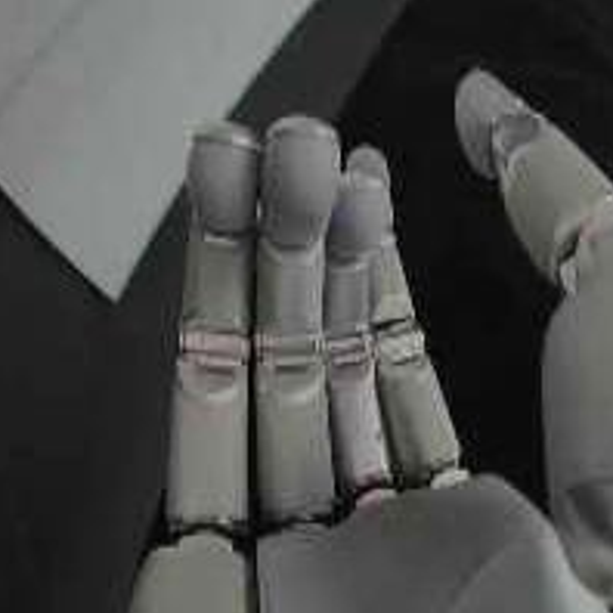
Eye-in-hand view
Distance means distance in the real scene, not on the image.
The distance separating point x=277, y=17 and point x=258, y=69 is roughly 3 centimeters.
Between point x=100, y=270 and point x=103, y=348, the distance is 5 centimeters.
distance from point x=116, y=339 to point x=239, y=20 is roughly 17 centimeters
The distance between the lens and point x=103, y=348 is 25 centimeters.
The distance from the camera to point x=116, y=339 is 26 centimeters.
